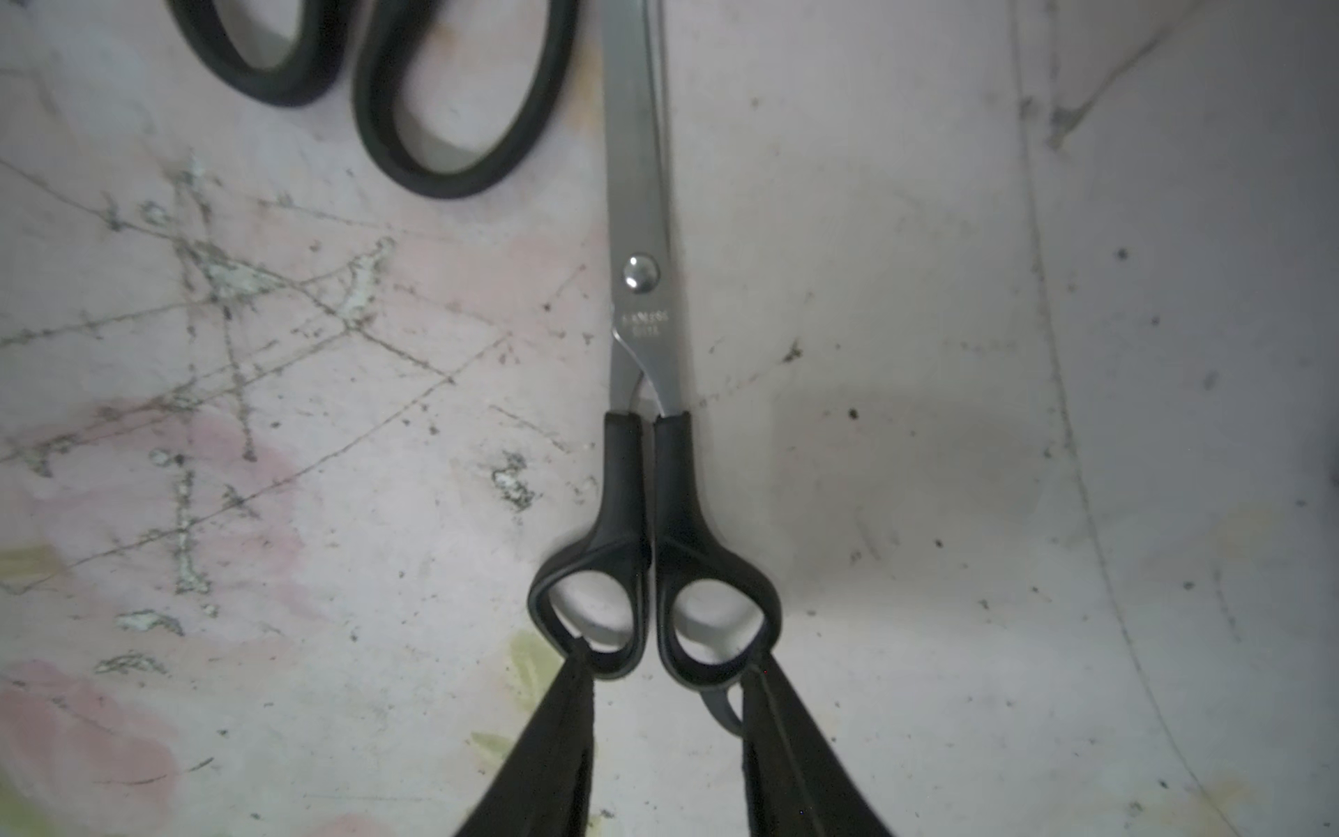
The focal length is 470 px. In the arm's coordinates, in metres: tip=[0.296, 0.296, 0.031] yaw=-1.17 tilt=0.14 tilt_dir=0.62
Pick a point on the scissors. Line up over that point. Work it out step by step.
Scissors: pixel (286, 85)
Spot straight below the gripper: (667, 629)
Error right in the image ≈ -0.061 m
Error up in the image ≈ 0.101 m
Image right, in the arm's axes = (cos(yaw), sin(yaw)) = (cos(-1.17), sin(-1.17)) = (0.390, -0.921)
Image up, in the arm's axes = (-sin(yaw), cos(yaw)) = (0.921, 0.390)
Move = error right × image right + error up × image up = -0.061 × (0.390, -0.921) + 0.101 × (0.921, 0.390) = (0.069, 0.096) m
New position = tip + move = (0.296, 0.296) + (0.069, 0.096) = (0.365, 0.392) m
Length of the move = √(0.069² + 0.096²) = 0.118 m
Lined up before moving (within 0.02 m)? 0.118 ≥ 0.02, so no
